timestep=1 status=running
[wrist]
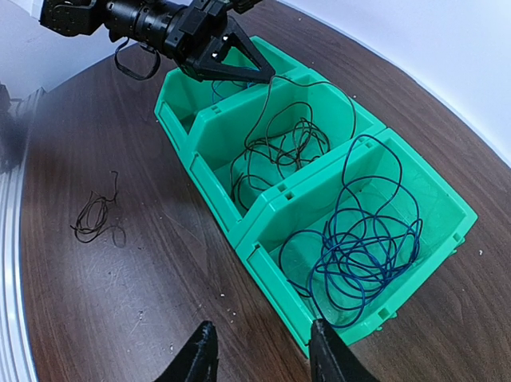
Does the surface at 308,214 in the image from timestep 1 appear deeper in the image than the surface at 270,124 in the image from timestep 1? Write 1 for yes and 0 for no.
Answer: 0
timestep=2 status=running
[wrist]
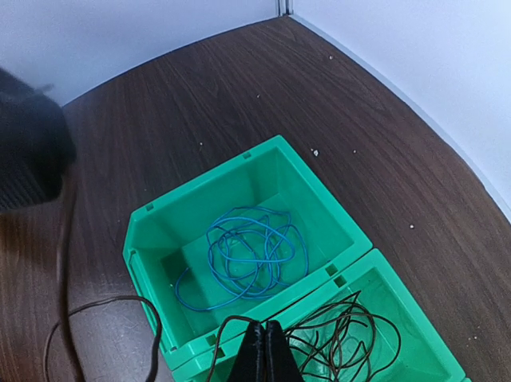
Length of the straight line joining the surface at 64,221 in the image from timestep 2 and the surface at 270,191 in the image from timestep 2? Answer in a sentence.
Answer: The surface at 64,221 in the image from timestep 2 and the surface at 270,191 in the image from timestep 2 are 10.8 inches apart.
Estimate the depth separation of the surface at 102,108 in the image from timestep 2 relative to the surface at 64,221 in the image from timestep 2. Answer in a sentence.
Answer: The camera's distance to the surface at 102,108 in the image from timestep 2 is greater than its distance to the surface at 64,221 in the image from timestep 2 by 4.3 inches.
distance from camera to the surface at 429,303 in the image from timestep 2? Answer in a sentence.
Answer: The surface at 429,303 in the image from timestep 2 is at a depth of 8.4 inches.
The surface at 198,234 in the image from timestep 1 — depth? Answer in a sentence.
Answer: The z-distance from the camera to the surface at 198,234 in the image from timestep 1 is 11.2 inches.
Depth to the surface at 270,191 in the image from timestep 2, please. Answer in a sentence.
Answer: Looking through the camera, the surface at 270,191 in the image from timestep 2 is about 10.7 inches away.
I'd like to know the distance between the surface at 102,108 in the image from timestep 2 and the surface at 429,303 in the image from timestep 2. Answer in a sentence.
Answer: The distance of the surface at 102,108 in the image from timestep 2 from the surface at 429,303 in the image from timestep 2 is about 21.3 inches.
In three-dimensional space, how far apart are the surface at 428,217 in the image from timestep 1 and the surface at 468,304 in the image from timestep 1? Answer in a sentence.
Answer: The surface at 428,217 in the image from timestep 1 and the surface at 468,304 in the image from timestep 1 sit about 4.4 inches from each other.
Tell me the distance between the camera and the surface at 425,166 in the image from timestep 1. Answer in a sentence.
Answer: The surface at 425,166 in the image from timestep 1 has a depth from the camera of 8.2 inches.
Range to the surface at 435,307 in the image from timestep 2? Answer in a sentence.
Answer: The depth at the surface at 435,307 in the image from timestep 2 is 8.3 inches.
